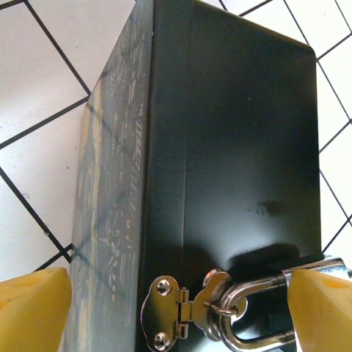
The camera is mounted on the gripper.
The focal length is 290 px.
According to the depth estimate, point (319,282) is 3.1 inches from the camera.
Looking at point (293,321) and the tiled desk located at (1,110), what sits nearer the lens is point (293,321).
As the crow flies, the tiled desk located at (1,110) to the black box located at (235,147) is 8.4 inches.
